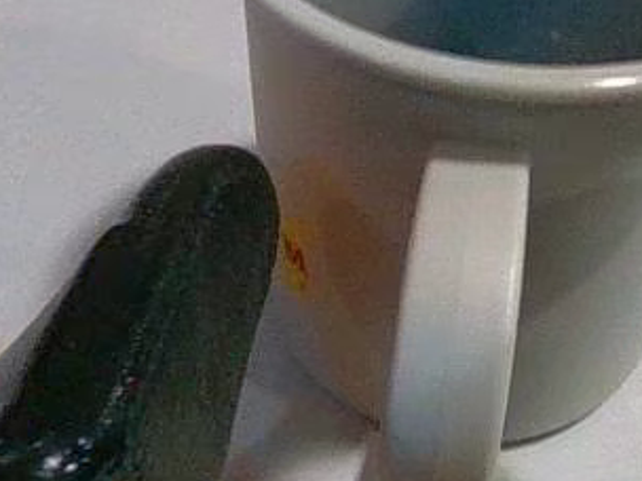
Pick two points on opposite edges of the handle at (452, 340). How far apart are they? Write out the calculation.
Actual span ≈ 1.2 cm
Opposite edges: (398, 333), (513, 349)
Span in pixels = √((513 - 398)² + (349 - 333)²) = 116 px
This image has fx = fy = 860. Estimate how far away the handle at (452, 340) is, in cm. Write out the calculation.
Distance from the camera = focal length × actual span / span in pixels = 860 × 1.2 / 116 = 8.9 cm
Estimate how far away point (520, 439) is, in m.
0.146
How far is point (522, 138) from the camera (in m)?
0.102
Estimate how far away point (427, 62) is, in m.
0.100
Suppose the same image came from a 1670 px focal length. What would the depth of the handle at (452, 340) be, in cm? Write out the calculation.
Distance from the camera = focal length × actual span / span in pixels = 1670 × 1.2 / 116 = 17.3 cm
